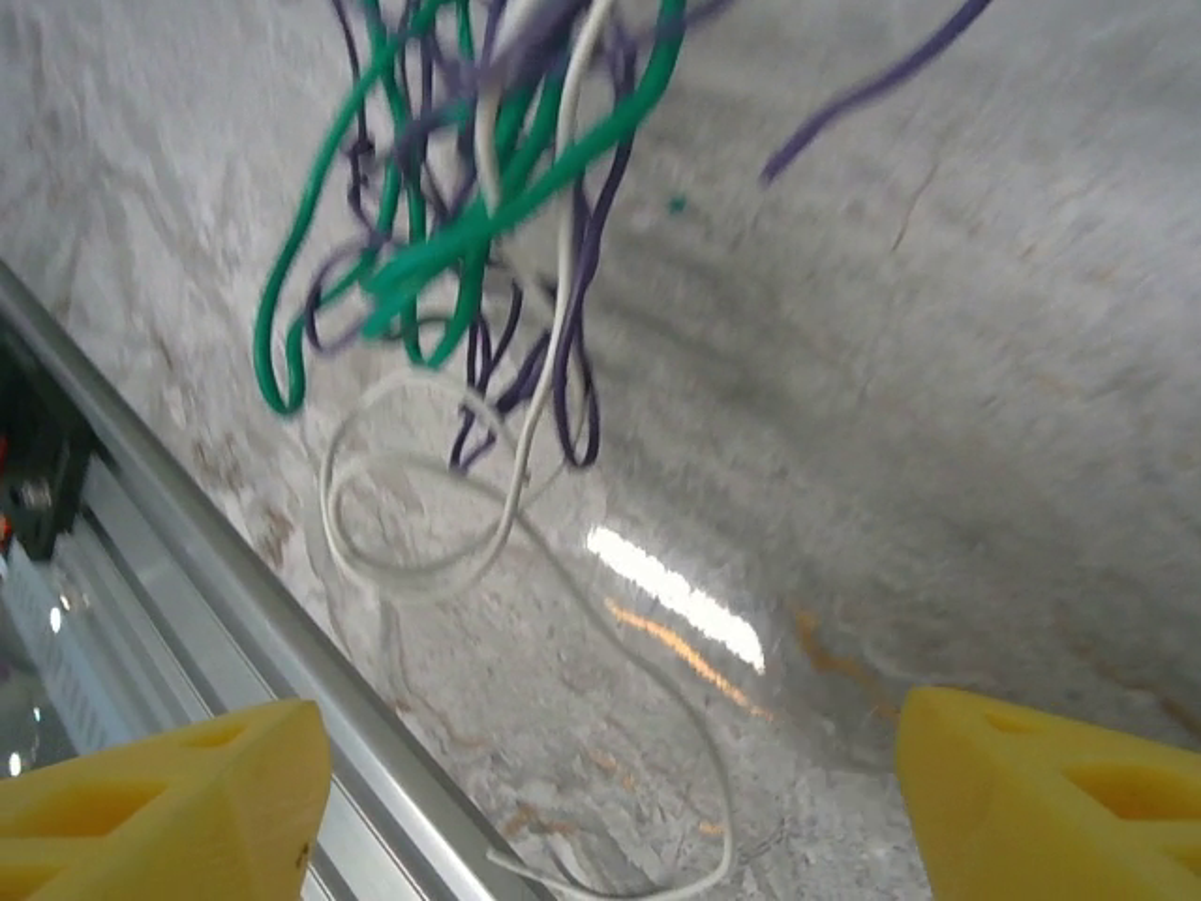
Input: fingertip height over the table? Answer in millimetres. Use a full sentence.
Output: The tool tip's height over the table is 47 mm.
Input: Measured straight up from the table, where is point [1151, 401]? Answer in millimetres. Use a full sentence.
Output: Relative to the table, the height of point [1151, 401] is 0 mm.
